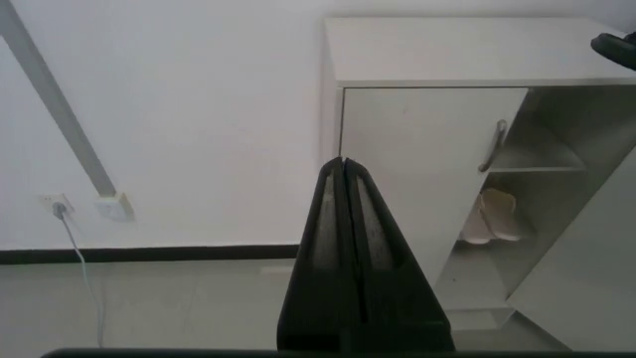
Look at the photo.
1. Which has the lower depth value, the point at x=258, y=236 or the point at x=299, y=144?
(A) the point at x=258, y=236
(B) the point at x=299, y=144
B
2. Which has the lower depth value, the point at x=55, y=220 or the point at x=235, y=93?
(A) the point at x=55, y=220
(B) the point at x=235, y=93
B
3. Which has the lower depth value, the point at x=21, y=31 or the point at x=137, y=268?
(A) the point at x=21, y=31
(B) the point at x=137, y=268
A
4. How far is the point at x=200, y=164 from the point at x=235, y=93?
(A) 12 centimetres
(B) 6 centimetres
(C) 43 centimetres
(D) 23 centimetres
D
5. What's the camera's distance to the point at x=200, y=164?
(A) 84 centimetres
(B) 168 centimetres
A
